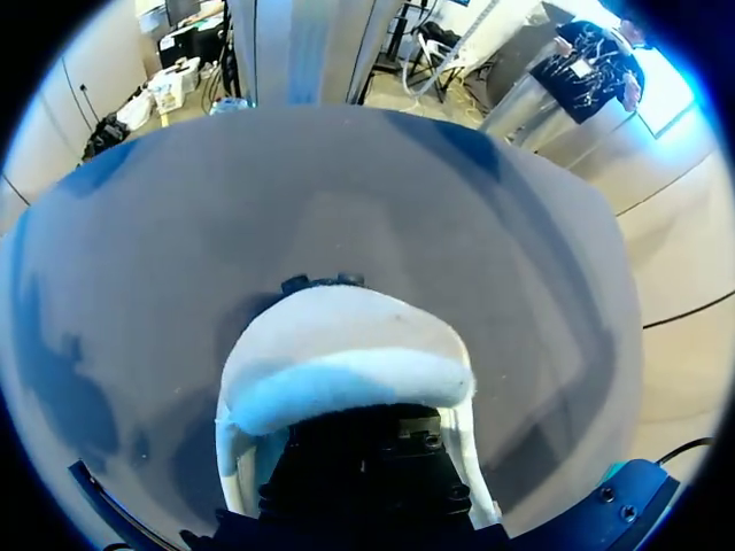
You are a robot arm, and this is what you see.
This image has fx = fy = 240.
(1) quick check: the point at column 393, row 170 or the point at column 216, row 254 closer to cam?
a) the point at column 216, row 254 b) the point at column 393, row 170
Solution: a
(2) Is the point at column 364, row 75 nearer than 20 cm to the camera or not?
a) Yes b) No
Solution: b
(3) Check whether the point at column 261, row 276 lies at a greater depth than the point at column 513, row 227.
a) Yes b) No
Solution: b
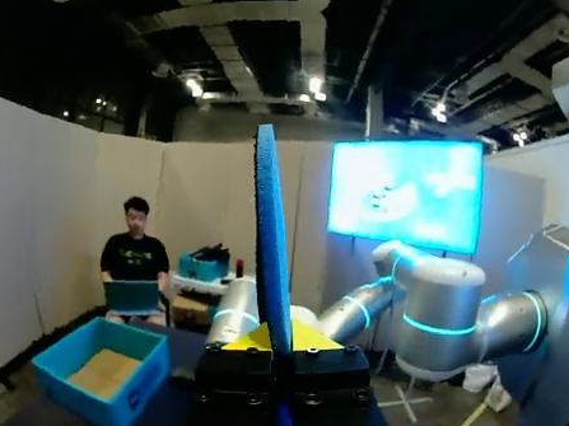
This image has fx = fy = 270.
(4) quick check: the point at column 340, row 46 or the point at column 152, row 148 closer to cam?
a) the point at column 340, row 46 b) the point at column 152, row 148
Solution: b
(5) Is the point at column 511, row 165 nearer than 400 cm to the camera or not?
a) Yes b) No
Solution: a
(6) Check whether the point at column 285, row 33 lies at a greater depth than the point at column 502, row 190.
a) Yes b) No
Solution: a
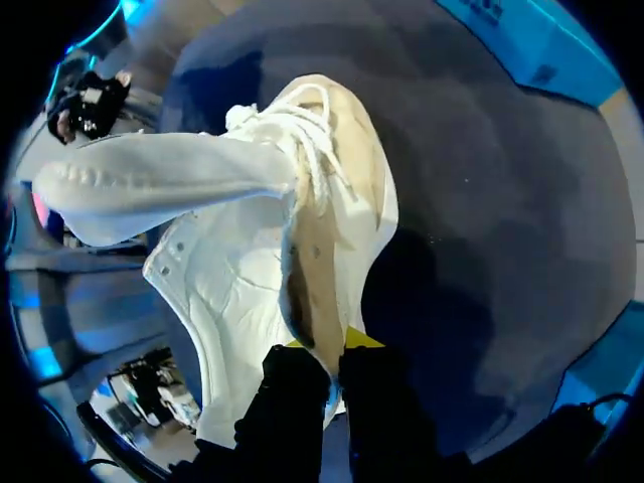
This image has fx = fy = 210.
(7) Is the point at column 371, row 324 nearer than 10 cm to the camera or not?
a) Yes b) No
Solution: b
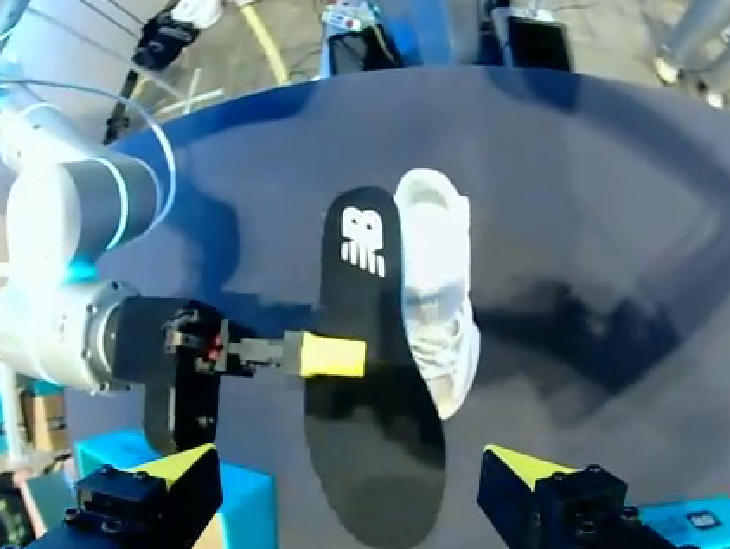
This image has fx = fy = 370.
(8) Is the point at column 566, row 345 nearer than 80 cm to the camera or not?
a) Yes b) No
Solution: a
